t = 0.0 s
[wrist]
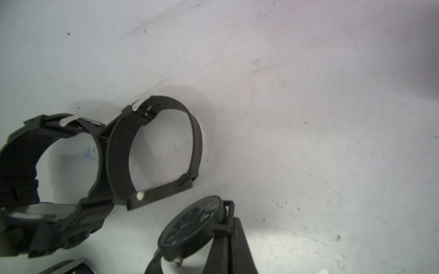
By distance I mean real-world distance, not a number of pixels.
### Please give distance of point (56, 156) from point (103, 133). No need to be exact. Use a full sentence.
The real-world distance between point (56, 156) and point (103, 133) is approximately 0.06 metres.

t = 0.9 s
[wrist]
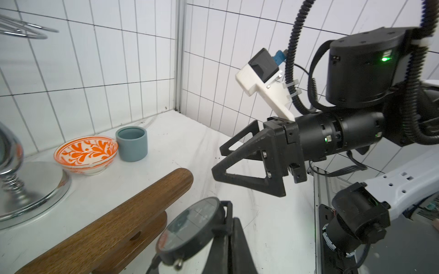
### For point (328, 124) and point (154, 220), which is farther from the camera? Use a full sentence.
Of point (328, 124) and point (154, 220), the one sitting further away is point (154, 220).

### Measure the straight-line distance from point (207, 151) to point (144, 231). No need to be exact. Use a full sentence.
The real-world distance between point (207, 151) and point (144, 231) is approximately 0.30 metres.

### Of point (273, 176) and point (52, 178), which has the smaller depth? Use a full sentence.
Out of point (273, 176) and point (52, 178), closest to the camera is point (273, 176).

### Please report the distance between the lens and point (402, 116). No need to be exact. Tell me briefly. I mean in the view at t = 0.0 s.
The depth at point (402, 116) is 0.11 metres.

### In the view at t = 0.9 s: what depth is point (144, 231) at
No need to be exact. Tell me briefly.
Along the camera's viewing axis, point (144, 231) is 0.28 metres out.

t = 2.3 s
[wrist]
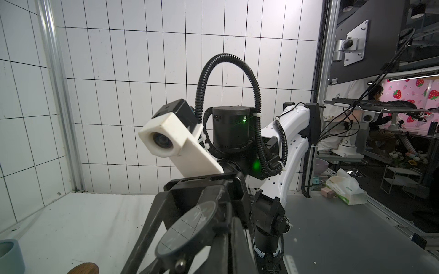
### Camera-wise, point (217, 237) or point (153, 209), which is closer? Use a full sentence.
Comparing how far point (217, 237) and point (153, 209) are from the camera, the nearer is point (217, 237).

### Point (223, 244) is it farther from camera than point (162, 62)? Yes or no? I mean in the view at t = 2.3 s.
No

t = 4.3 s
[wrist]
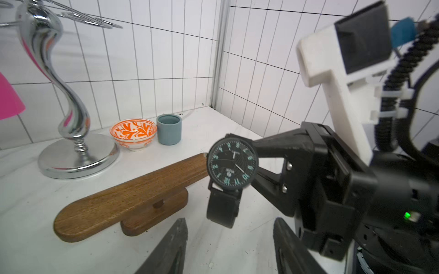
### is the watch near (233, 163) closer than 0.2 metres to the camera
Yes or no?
Yes

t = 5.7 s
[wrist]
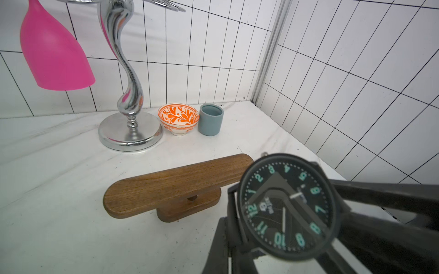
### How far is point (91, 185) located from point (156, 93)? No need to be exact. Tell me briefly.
The distance separating point (91, 185) and point (156, 93) is roughly 0.36 metres.

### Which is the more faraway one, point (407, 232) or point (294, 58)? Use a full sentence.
Seen from the camera, of point (407, 232) and point (294, 58) the further one is point (294, 58).

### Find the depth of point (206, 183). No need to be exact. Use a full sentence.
Seen from the camera, point (206, 183) lies at a depth of 0.26 metres.

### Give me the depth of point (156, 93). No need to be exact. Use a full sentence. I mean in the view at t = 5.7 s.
From where the picture was taken, point (156, 93) is about 0.56 metres away.

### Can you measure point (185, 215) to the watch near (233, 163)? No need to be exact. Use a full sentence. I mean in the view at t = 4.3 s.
Between point (185, 215) and the watch near (233, 163), the distance is 0.26 metres.

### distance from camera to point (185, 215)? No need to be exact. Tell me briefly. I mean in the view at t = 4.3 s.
Measured from the camera, point (185, 215) is 0.32 metres away.

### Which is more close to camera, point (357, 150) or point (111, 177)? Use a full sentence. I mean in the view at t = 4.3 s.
Between point (111, 177) and point (357, 150), the nearer to the camera turns out to be point (357, 150).

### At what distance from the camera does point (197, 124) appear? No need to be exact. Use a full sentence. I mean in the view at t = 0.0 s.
From the look of it, point (197, 124) is 0.11 metres from the camera.

